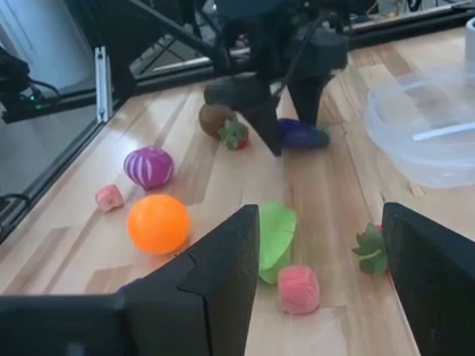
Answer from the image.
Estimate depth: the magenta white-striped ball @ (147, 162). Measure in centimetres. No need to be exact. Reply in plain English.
From where the picture was taken, the magenta white-striped ball @ (147, 162) is about 41 cm away.
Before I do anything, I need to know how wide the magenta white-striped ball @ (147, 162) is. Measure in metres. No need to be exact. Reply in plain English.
The real-world width of the magenta white-striped ball @ (147, 162) is close to 0.05 m.
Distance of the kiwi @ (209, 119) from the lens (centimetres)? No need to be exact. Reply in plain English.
Along the camera's viewing axis, the kiwi @ (209, 119) is 49 cm out.
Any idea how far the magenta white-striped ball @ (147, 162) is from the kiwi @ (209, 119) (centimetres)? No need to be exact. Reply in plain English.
The actual distance between the magenta white-striped ball @ (147, 162) and the kiwi @ (209, 119) is close to 11 cm.
